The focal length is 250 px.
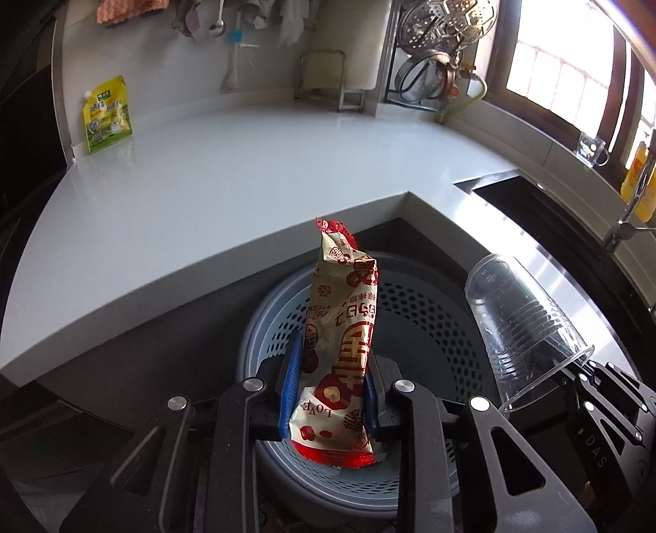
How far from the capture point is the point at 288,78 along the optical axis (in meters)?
0.57

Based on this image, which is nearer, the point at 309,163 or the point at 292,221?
the point at 292,221

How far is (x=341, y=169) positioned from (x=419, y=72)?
0.41 m

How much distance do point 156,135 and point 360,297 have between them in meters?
0.56

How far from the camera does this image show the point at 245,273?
20.1 cm

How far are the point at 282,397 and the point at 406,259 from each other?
0.24 meters

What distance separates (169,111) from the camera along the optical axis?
0.45m

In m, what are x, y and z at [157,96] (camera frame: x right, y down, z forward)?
(-0.429, -0.446, 0.400)

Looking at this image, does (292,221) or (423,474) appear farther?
(292,221)

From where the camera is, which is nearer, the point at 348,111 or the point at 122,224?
the point at 122,224

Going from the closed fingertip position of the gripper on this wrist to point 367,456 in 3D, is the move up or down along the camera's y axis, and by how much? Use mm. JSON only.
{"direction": "down", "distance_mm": 38}

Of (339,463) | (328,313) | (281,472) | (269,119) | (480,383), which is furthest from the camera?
(269,119)

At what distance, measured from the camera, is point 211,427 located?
6.2cm

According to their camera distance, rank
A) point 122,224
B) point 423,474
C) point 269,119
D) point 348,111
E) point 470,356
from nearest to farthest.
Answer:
point 423,474 < point 122,224 < point 470,356 < point 269,119 < point 348,111

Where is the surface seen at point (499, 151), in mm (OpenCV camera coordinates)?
(523, -375, 567)

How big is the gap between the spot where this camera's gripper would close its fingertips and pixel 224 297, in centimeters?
11.9

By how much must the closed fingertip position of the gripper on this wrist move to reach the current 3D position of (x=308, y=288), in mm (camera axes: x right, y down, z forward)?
(-21, -19, 135)

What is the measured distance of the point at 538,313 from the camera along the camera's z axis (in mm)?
106

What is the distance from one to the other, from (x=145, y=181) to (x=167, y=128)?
31.4 cm

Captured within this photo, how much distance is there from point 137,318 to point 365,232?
0.24 m

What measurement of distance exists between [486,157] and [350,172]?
445 mm

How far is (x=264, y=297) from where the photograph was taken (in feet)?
0.76

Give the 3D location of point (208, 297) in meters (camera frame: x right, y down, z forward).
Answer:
(-0.100, 0.020, 0.194)

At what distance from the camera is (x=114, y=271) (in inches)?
5.69

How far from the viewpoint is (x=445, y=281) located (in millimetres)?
267

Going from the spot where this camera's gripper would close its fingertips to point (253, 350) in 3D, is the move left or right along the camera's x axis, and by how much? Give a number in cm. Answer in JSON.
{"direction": "left", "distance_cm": 6.1}

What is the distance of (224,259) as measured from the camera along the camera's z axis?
0.18 metres
